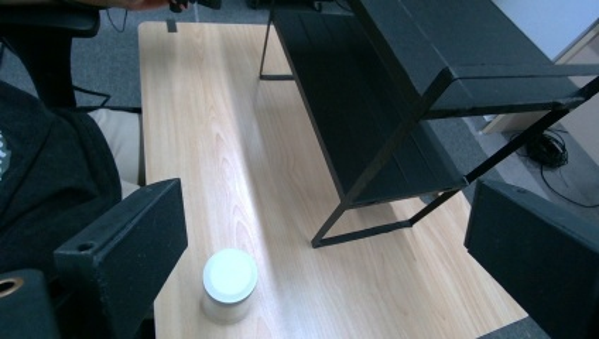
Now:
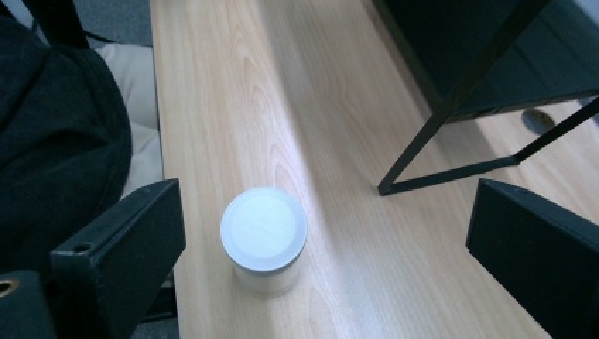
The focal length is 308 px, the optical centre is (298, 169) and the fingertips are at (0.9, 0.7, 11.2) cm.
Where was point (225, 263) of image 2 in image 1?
[194, 299]
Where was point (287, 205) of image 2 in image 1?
[244, 253]
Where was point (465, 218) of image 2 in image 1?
[372, 266]
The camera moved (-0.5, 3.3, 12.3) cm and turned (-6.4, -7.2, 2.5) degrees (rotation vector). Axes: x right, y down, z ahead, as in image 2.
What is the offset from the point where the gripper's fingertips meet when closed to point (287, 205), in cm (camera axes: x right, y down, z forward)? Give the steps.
Same point in image 1: (244, 253)
Lens distortion: small, but the point shifts too little to triangulate reliably
Depth by eye ≈ 21.5 cm
Right of the camera = (x - centre x) · depth / focal length = (287 - 298) · 21.5 / 308 = -0.8 cm
Down from the camera = (y - centre y) · depth / focal length = (205 - 169) · 21.5 / 308 = 2.5 cm
From the fingertips = (right, down, depth) - fingertips = (-0.8, 2.5, 21.5) - (0.9, 0.7, 11.2) = (-1.7, 1.8, 10.3) cm
Between the fingers? no
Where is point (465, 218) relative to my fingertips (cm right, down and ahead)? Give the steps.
Same point in image 1: (372, 266)
Lens distortion: small
With the camera's turn undone = (372, 266) rotated by (6.4, 7.2, -2.5) degrees = (415, 228)
Shift in x = 415 - 465 = -50 px
Pixels from centre = 415 - 298 = 117 px
Depth = (focal length · move right - pixels from centre · move ahead) / shift = (308 · (-0.5) - 117 · 12.3) / (-50) = (-154 - 1439.1) / (-50) = -1593.1 / (-50) = 31.9 cm
Right of the camera = (x - centre x) · depth / focal length = (465 - 298) · 31.9 / 308 = 17.3 cm
Down from the camera = (y - centre y) · depth / focal length = (218 - 169) · 31.9 / 308 = 5.1 cm
From the fingertips = (right, down, depth) - fingertips = (17.3, 5.1, 31.9) - (0.9, 0.7, 11.2) = (16.4, 4.4, 20.7) cm
Between the fingers? no
